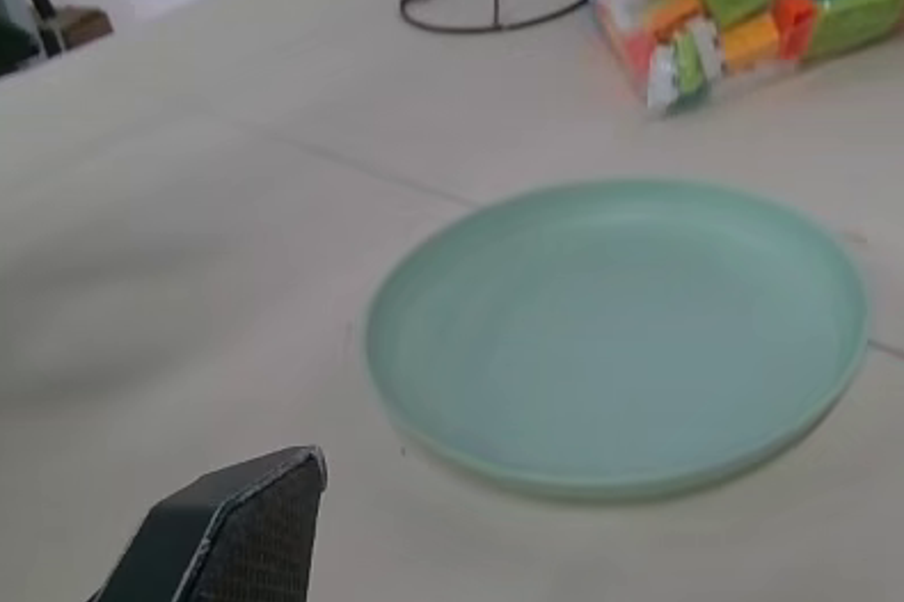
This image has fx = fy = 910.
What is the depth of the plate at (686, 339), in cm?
34.5
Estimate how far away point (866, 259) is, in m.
0.39
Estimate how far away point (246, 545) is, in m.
0.08
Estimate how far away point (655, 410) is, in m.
0.33
